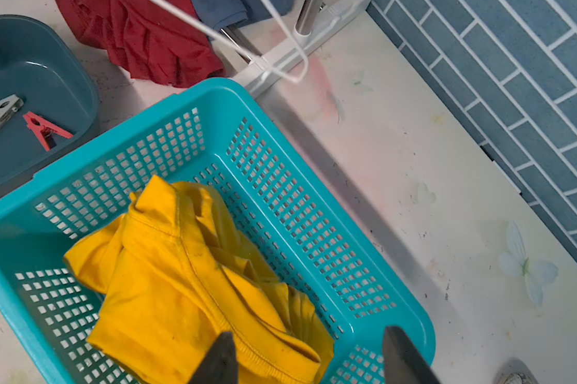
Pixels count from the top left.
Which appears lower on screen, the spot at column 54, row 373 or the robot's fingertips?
the spot at column 54, row 373

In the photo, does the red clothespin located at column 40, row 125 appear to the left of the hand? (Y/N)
Y

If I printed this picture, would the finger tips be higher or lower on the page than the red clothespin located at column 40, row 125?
lower

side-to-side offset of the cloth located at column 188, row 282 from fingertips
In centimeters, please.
left: 10.0 cm

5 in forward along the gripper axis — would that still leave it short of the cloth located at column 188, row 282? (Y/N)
Y

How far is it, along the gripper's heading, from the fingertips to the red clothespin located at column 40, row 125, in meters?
roughly 0.296 m

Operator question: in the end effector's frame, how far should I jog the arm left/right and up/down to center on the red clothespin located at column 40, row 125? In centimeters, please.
left: 29.9 cm / down: 7.0 cm

